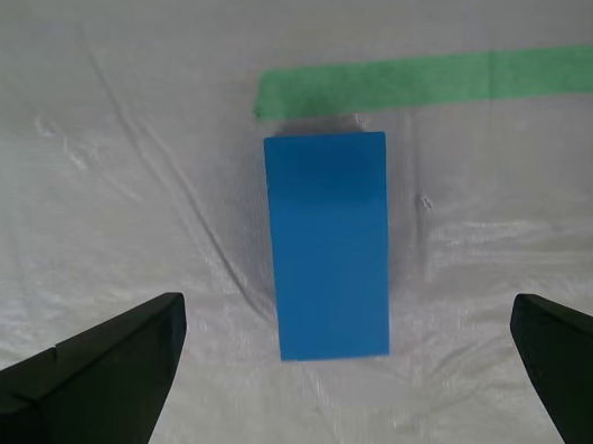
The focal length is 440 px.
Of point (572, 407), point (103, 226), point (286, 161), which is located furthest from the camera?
point (103, 226)

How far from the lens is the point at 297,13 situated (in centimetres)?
16.5

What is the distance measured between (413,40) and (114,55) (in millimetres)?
115

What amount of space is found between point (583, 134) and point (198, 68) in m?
0.158

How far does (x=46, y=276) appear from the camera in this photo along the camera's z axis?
18.6 centimetres

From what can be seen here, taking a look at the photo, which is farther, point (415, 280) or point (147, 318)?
point (415, 280)

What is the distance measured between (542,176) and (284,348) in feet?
0.423

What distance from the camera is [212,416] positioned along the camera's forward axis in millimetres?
203

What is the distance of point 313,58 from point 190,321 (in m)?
0.121

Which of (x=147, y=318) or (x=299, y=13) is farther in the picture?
(x=299, y=13)

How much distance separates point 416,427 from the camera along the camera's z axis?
0.205 meters

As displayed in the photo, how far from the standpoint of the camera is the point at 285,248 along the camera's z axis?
149mm

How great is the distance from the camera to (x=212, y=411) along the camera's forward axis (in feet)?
0.662

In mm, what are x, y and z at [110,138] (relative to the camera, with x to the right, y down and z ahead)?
(-73, -33, 175)

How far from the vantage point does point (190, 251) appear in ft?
0.612

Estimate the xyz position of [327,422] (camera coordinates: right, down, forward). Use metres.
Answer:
(0.015, 0.096, 0.205)

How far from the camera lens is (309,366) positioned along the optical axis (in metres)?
0.197

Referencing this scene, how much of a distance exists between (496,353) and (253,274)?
118 mm

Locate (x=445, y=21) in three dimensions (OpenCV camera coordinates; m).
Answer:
(0.058, -0.077, 0.170)

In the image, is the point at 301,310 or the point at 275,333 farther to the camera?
the point at 275,333

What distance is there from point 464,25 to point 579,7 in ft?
0.147

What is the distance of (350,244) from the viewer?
0.490ft

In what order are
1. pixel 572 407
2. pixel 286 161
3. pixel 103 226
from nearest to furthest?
pixel 572 407 < pixel 286 161 < pixel 103 226
